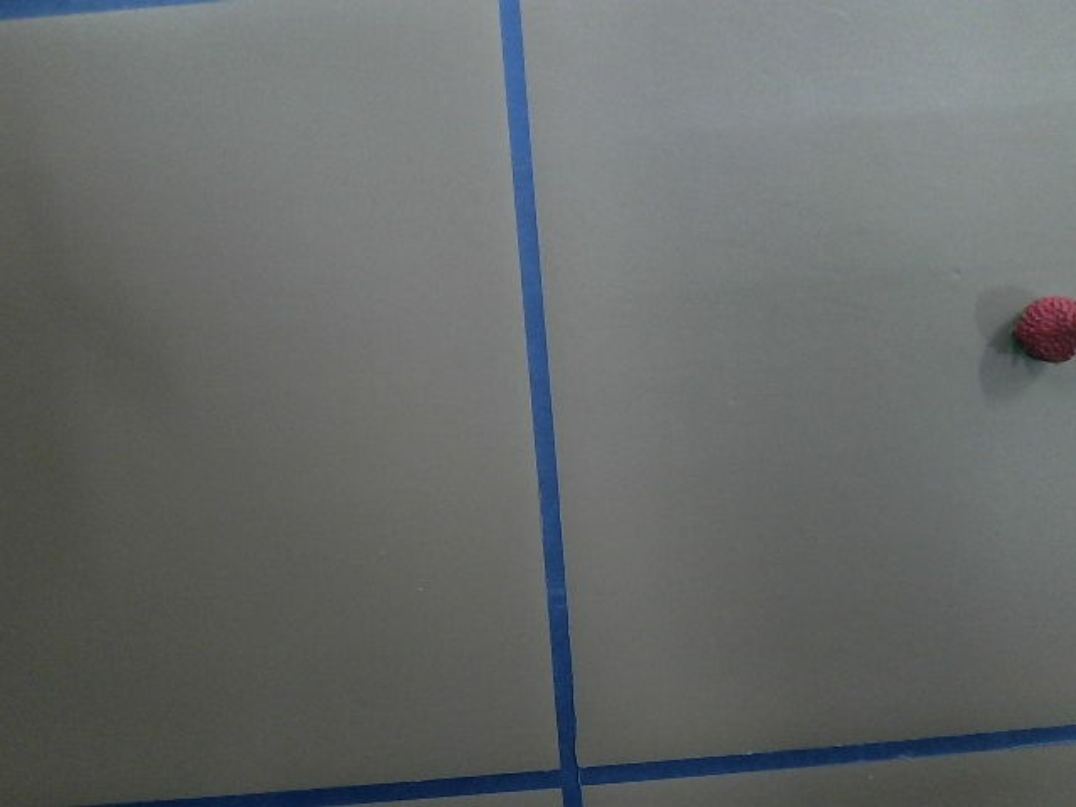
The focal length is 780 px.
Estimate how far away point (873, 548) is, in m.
0.382
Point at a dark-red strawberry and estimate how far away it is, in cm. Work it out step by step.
Pixel: (1046, 328)
Endpoints: (1044, 298), (1044, 360)
Span in the image = 360 − 298 = 62 px
Physical span ≈ 2.9 cm
Depth = focal length × physical span ÷ span in the image = 780 × 2.9 ÷ 62 = 36.5 cm
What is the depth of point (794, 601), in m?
0.384
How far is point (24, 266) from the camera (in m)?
0.367
